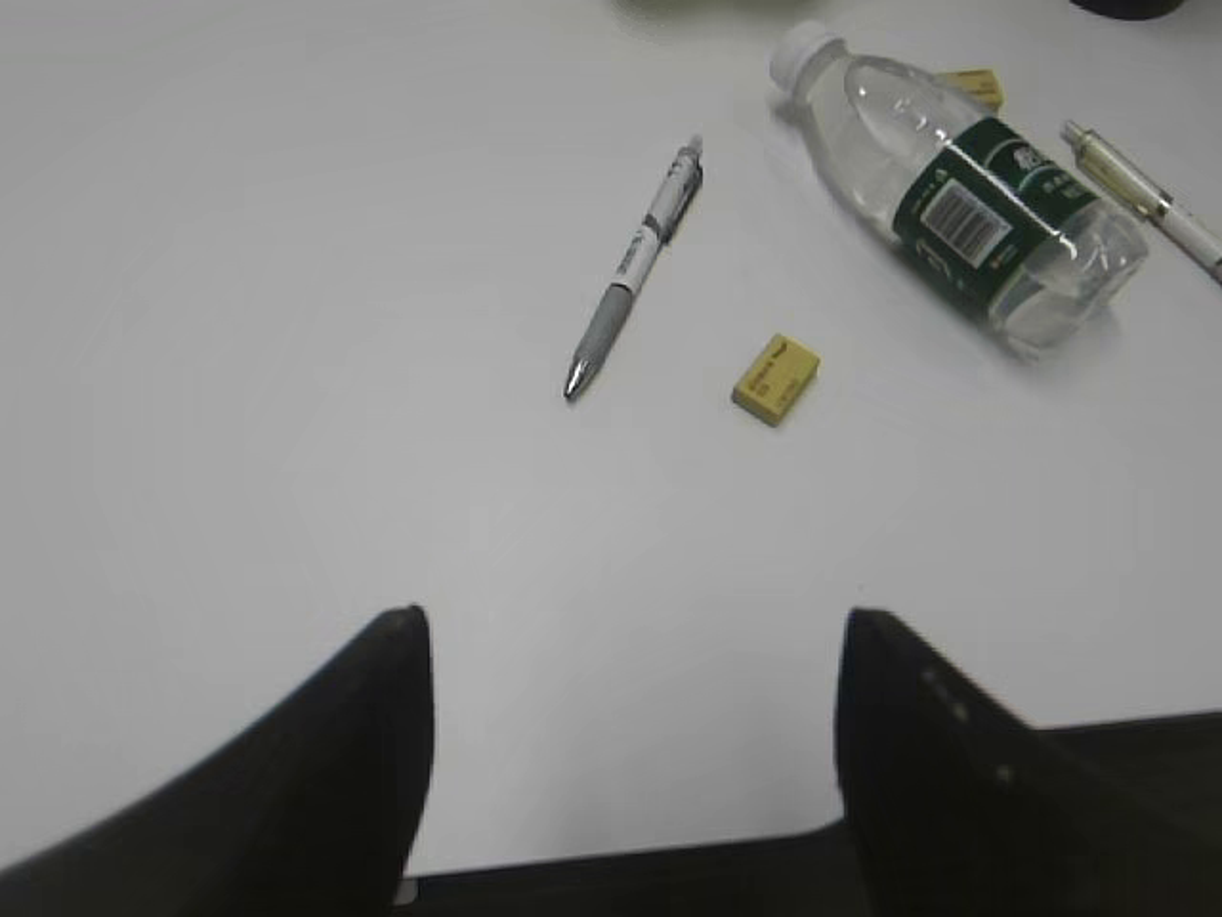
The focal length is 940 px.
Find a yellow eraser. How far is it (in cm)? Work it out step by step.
Position in the image: (783, 371)
Edges: (752, 412), (801, 344)
Size in the image = √((801 - 752)² + (412 - 344)²) = 84 px
True size ≈ 3.5 cm
Depth = focal length × true size / size in the image = 940 × 3.5 / 84 = 39.2 cm
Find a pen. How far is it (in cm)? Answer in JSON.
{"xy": [684, 176], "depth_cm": 41.7}
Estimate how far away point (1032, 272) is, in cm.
35.4
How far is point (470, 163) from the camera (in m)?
0.433
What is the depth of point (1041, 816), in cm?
7.4
